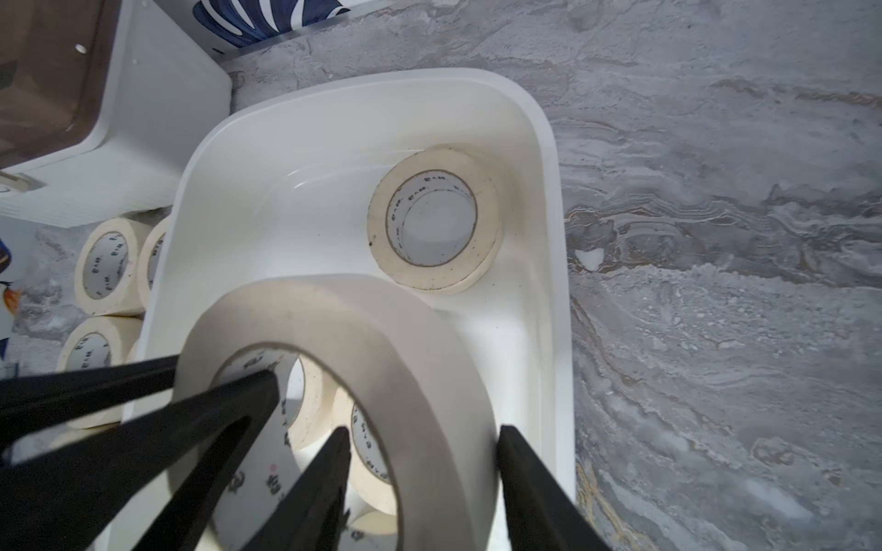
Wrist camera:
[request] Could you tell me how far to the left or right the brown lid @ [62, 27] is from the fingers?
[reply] Roughly 31.3 centimetres to the left for the brown lid @ [62, 27].
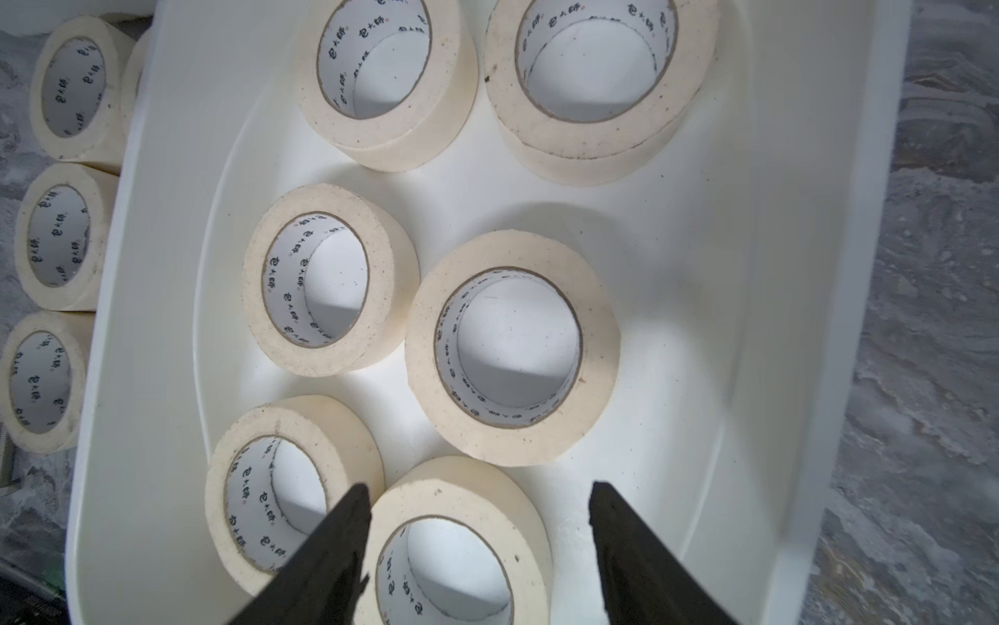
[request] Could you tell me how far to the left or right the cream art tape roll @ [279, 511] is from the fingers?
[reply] Roughly 15.4 centimetres to the left for the cream art tape roll @ [279, 511].
